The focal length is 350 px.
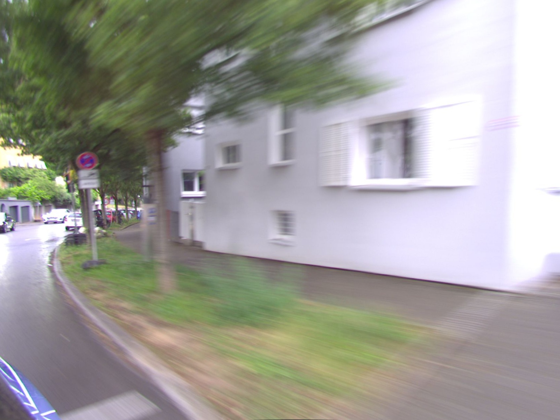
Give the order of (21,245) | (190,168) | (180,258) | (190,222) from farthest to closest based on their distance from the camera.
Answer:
(21,245)
(190,168)
(190,222)
(180,258)

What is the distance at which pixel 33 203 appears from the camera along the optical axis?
4682cm

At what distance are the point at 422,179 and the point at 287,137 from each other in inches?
155

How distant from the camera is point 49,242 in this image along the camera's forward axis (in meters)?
20.5

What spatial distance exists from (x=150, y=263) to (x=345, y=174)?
5.42m

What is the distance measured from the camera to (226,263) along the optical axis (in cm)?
941

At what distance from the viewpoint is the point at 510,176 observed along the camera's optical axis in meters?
4.59

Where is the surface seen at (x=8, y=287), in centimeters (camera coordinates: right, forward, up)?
(-570, 765, -158)

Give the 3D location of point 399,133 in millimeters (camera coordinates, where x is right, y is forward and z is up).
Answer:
(2135, 6143, 1335)

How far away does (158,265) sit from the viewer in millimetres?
8826

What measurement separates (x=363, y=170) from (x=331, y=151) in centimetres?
77

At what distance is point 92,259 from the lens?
35.3 ft

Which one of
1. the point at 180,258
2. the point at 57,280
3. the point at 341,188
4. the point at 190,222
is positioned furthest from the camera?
the point at 190,222

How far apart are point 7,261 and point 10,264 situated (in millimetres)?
1148

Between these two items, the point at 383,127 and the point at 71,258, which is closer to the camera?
the point at 383,127

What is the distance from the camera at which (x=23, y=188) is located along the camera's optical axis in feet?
153

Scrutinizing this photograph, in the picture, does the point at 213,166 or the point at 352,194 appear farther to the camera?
the point at 213,166

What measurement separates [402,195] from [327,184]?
1.73 m

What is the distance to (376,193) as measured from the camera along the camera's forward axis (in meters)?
6.26

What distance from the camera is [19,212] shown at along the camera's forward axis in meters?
43.7

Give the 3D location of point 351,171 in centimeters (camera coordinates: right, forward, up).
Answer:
(138, 666, 72)

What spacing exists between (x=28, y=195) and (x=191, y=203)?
43.0 metres

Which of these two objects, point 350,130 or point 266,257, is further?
point 266,257
